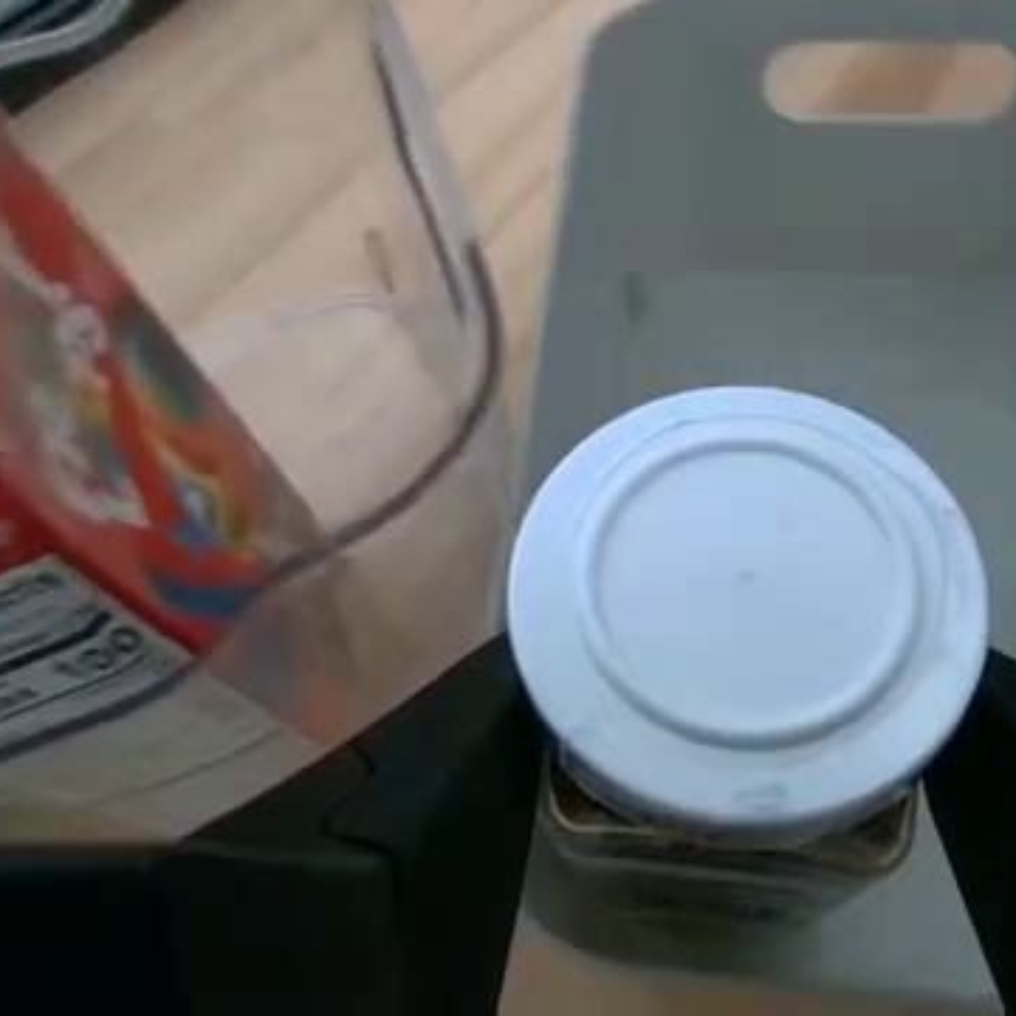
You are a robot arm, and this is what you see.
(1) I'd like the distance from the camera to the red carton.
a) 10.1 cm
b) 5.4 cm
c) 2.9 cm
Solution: a) 10.1 cm
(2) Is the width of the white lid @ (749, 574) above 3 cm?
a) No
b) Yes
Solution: b) Yes
